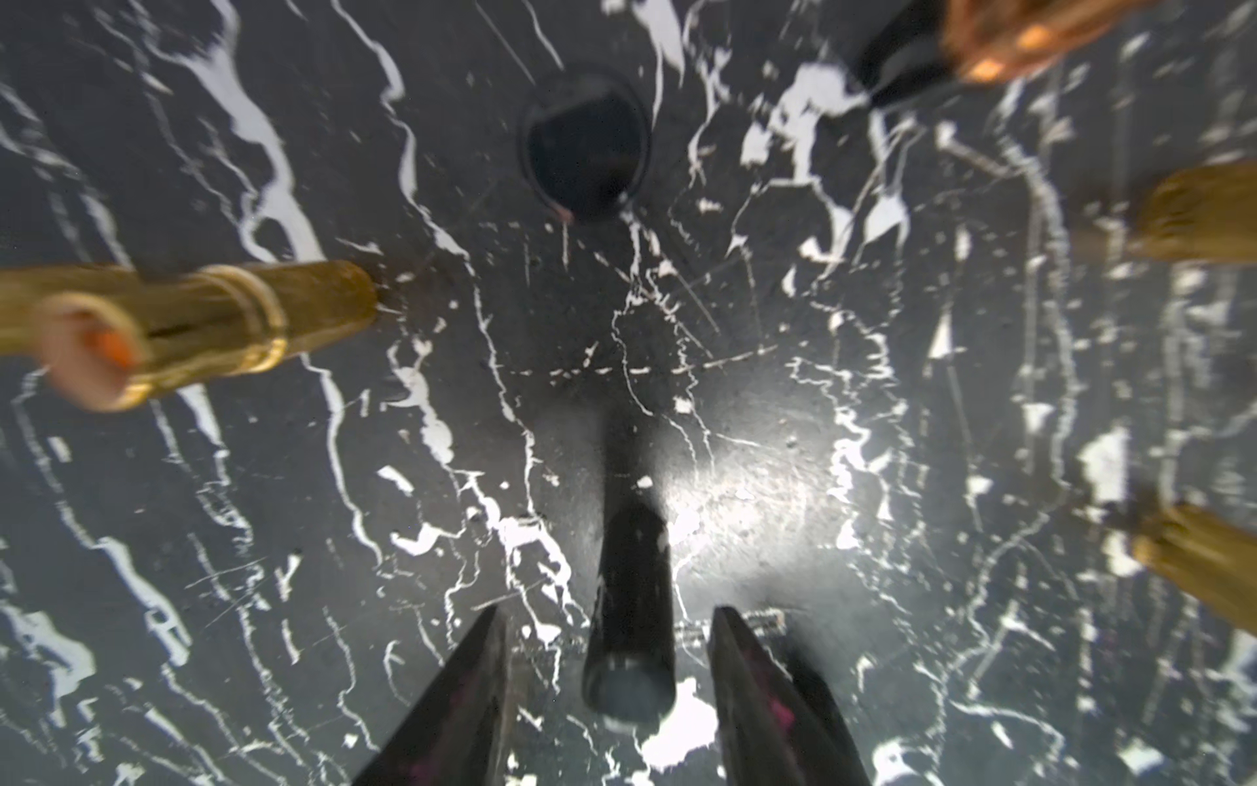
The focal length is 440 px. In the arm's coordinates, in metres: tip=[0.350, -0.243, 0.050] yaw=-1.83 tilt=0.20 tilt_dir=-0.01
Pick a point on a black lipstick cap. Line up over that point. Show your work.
Black lipstick cap: at (633, 633)
Spot straight below the gripper: (615, 632)
Offset right in the image ≈ 0.003 m
Offset up in the image ≈ 0.003 m
Image right, in the arm's axes = (cos(yaw), sin(yaw)) = (cos(-1.83), sin(-1.83)) = (-0.256, -0.967)
Image up, in the arm's axes = (-sin(yaw), cos(yaw)) = (0.967, -0.256)
Move = offset right · image right + offset up · image up = 0.003 · (-0.256, -0.967) + 0.003 · (0.967, -0.256) = (0.002, -0.004) m
New position = tip + move = (0.350, -0.243) + (0.002, -0.004) = (0.352, -0.247) m
Distance to move = √(0.002² + (-0.004)²) = 0.004 m
Lined up before moving (within 0.02 m)? 0.004 < 0.02, so yes
